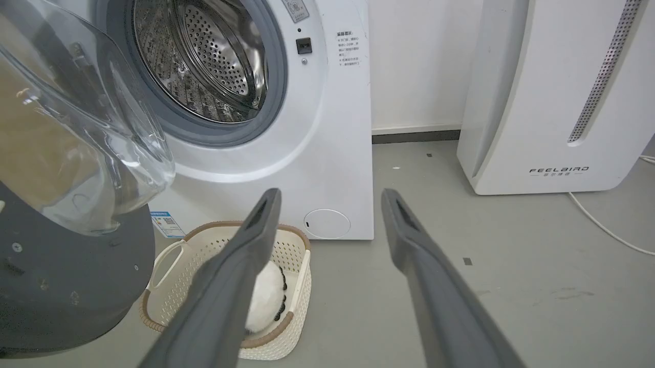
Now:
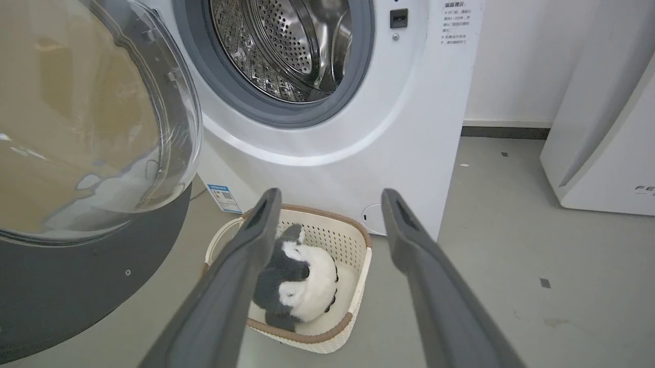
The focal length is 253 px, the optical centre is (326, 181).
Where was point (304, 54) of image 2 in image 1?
[239, 77]
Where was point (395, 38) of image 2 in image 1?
[304, 62]
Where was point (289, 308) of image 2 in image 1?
hidden
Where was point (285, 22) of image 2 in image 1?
[218, 48]
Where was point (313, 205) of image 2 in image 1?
hidden
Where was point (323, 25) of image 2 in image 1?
[254, 51]
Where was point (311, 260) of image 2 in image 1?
hidden
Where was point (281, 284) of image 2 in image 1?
hidden
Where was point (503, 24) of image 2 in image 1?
[412, 45]
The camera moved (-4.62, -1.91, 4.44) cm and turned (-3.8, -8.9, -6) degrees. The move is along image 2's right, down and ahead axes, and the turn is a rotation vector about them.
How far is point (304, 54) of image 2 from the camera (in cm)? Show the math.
Same point in image 1: (239, 77)
Lens distortion: small
With the camera's turn undone = (239, 77) rotated by (3.8, 8.9, 6) degrees = (291, 55)
Parallax in x = 291 - 304 = -13 px
Pixels from centre = 291 - 326 = -35 px
Depth = (focal length * move right - pixels from centre * move ahead) / parallax = (253 * (-4.62) - (-35) * 4.44) / (-13) = (-1168.86 - (-155.4)) / (-13) = -1013.46 / (-13) = 78.0 cm
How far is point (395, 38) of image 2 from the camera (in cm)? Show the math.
Same point in image 1: (304, 62)
Lens distortion: small
With the camera's turn undone = (304, 62) rotated by (3.8, 8.9, 6) degrees = (357, 41)
Parallax in x = 357 - 395 = -38 px
Pixels from centre = 357 - 326 = 31 px
Depth = (focal length * move right - pixels from centre * move ahead) / parallax = (253 * (-4.62) - 31 * 4.44) / (-38) = (-1168.86 - 137.64) / (-38) = -1306.5 / (-38) = 34.4 cm
